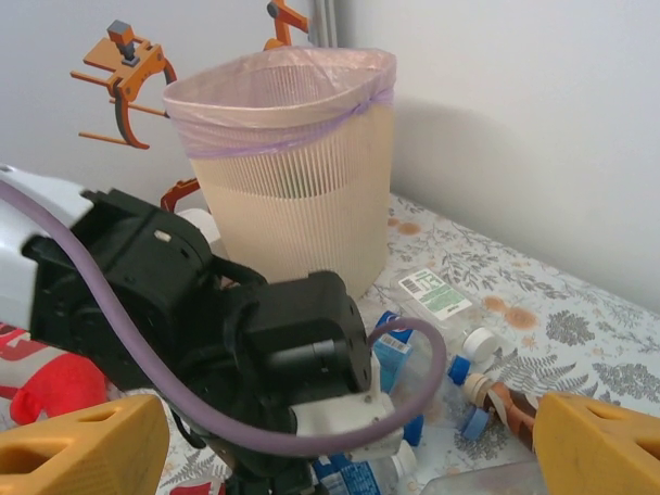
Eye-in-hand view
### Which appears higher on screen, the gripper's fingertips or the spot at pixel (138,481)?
The gripper's fingertips are higher in the picture.

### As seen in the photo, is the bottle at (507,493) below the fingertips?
Yes.

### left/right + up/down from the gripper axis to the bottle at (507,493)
Move the gripper 145 millimetres to the right and 292 millimetres down.

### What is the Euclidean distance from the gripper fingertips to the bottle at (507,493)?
Distance from the fingertips to the bottle at (507,493): 375 millimetres.

